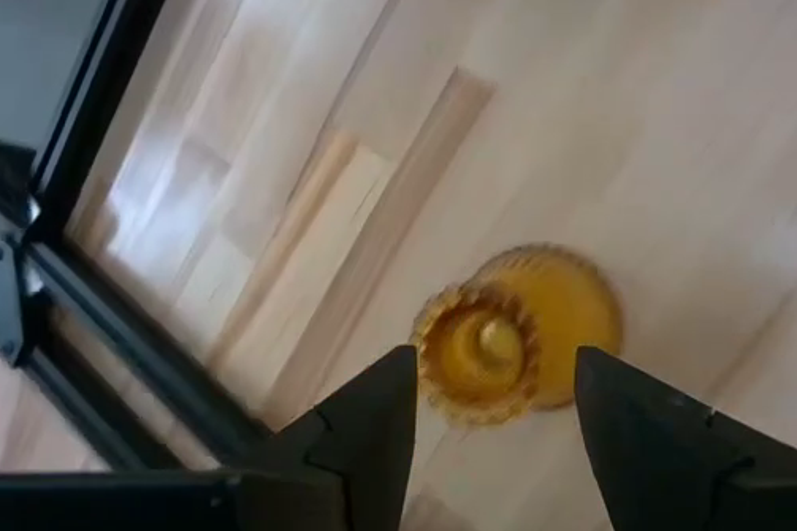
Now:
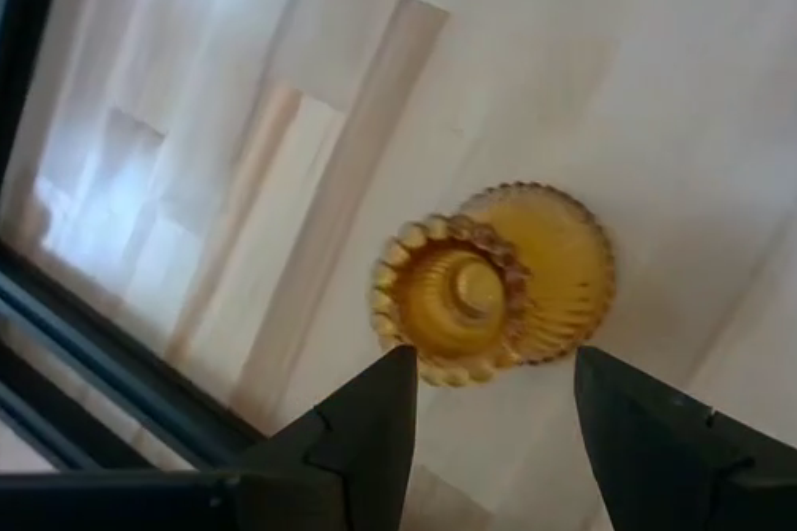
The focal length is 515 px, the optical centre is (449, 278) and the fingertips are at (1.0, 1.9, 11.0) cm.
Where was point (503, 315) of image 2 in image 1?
[520, 371]
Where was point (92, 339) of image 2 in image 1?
[143, 338]
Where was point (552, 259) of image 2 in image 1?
[567, 322]
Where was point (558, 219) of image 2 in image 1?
[574, 286]
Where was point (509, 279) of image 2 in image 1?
[529, 342]
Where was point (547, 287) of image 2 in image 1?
[560, 348]
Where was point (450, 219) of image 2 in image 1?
[483, 284]
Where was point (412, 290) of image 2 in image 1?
[445, 340]
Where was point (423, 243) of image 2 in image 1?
[460, 302]
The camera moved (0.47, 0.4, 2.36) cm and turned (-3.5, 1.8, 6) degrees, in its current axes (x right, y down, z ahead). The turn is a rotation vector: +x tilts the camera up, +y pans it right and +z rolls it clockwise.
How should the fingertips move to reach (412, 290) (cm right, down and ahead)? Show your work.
In image 1: (445, 340)
Lens distortion: small
With the camera's turn undone = (445, 340) rotated by (3.5, -1.8, -6) degrees = (434, 309)
Shift in x = 434 − 412 = 22 px
Pixels from centre = 434 − 449 = -15 px
Depth = (focal length × move right − pixels from centre × move ahead) ÷ shift = (515 × 0.47 − (-15) × 2.36) ÷ 22 = (242.05 − (-35.4)) ÷ 22 = 277.45 ÷ 22 = 12.6 cm
Right of the camera = (x − centre x) × depth ÷ focal length = (412 − 449) × 12.6 ÷ 515 = -0.9 cm
Down from the camera = (y − centre y) × depth ÷ focal length = (290 − 278) × 12.6 ÷ 515 = 0.3 cm
From the fingertips = (right, down, depth) − fingertips = (-0.9, 0.3, 12.6) − (1.0, 1.9, 11.0) = (-1.9, -1.6, 1.6) cm
Between the fingers? no
